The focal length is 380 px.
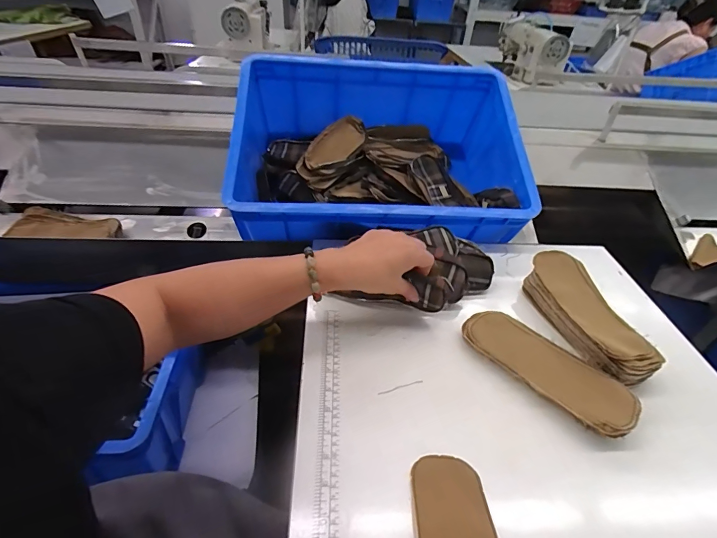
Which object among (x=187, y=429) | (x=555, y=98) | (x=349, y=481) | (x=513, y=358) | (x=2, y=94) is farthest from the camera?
(x=555, y=98)

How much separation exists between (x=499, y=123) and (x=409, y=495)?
66.7 cm

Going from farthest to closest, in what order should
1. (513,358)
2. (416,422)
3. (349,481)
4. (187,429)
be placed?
(187,429) > (513,358) > (416,422) > (349,481)

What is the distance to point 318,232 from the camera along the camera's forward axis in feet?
2.104

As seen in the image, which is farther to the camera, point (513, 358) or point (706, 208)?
point (706, 208)

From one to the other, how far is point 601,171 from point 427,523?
3.240 ft

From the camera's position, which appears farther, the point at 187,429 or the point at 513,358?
the point at 187,429

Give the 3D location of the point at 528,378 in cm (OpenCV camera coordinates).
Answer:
(20.0, 12.9, 44.2)

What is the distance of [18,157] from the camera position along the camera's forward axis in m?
0.786

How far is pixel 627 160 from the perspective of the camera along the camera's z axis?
95.9cm

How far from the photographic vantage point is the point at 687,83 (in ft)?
4.460

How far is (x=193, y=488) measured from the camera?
17.09 inches

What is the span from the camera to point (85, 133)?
82.5cm

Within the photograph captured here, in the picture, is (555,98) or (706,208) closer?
(706,208)

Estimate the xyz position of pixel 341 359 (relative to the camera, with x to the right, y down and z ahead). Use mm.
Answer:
(-21, 112, 466)

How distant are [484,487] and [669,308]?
1.105 metres

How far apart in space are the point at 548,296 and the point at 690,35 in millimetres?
2161

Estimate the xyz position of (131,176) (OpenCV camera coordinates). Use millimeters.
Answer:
(-479, -196, 793)

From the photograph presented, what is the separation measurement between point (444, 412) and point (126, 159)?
2.675 feet

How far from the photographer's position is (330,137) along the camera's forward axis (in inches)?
30.21

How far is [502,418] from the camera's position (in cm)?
41.6

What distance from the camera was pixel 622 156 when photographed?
95.9 cm

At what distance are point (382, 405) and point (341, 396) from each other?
4.8 centimetres
